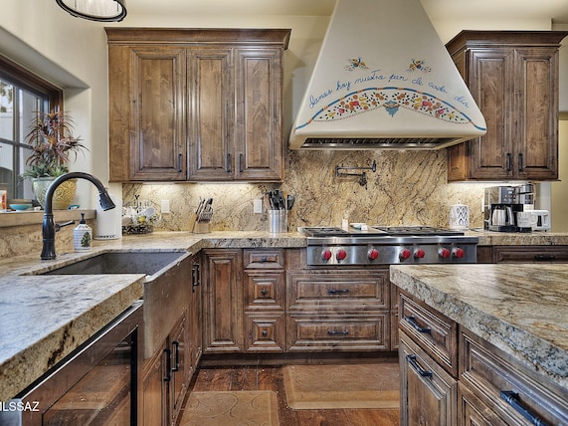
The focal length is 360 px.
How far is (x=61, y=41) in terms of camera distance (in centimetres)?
219

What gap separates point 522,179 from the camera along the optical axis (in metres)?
3.10

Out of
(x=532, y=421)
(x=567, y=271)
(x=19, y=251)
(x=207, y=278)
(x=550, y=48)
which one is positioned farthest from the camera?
(x=550, y=48)

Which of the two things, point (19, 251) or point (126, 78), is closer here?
point (19, 251)

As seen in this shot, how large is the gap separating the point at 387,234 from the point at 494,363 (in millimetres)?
1941

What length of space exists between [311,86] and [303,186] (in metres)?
0.94

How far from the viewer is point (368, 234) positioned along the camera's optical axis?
8.84 ft

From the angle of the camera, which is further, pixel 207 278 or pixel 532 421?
pixel 207 278

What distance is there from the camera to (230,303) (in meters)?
2.62

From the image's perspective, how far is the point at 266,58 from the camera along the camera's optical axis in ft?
9.56

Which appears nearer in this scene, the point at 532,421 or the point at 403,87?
the point at 532,421

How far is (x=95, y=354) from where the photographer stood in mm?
773

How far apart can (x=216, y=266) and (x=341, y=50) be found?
1.85 metres

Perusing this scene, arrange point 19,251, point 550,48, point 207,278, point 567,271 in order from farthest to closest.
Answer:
point 550,48 > point 207,278 > point 19,251 > point 567,271

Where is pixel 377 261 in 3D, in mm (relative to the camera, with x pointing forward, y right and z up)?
(2646, 671, -347)

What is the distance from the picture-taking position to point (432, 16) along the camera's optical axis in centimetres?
335

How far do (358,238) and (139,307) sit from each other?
1.83 meters

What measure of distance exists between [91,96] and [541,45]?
3.59 meters

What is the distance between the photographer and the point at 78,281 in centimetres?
106

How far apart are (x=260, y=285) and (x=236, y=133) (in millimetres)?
1211

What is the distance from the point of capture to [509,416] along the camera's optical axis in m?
0.75

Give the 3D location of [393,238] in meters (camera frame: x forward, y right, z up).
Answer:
(2.64, 0.78, -0.18)

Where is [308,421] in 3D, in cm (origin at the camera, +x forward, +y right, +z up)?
(198, 13, -113)
